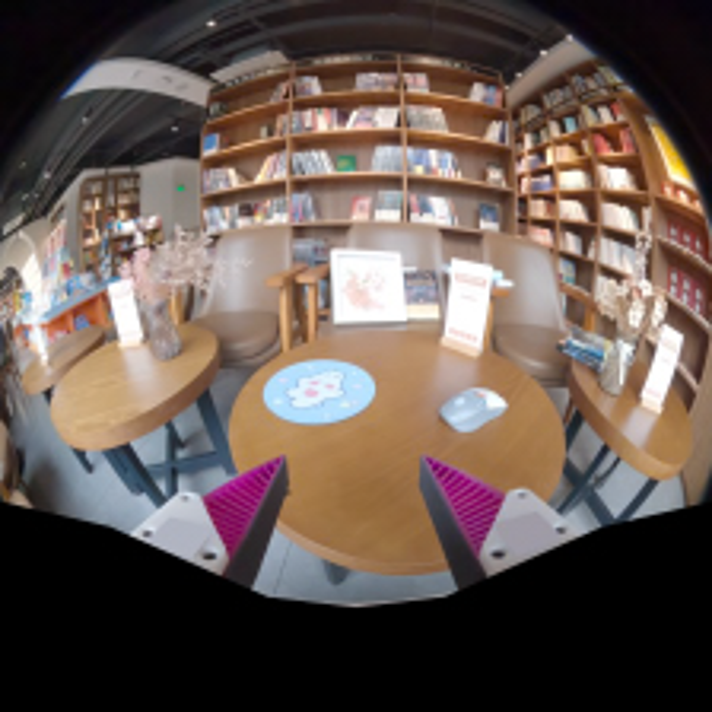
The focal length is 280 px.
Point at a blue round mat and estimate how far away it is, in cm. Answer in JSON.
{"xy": [319, 389], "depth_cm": 49.8}
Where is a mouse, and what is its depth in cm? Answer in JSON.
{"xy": [472, 408], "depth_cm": 40.1}
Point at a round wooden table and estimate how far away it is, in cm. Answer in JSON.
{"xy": [357, 478], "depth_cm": 32.6}
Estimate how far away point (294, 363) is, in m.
0.584
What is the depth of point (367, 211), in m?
2.033
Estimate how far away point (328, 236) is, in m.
2.171
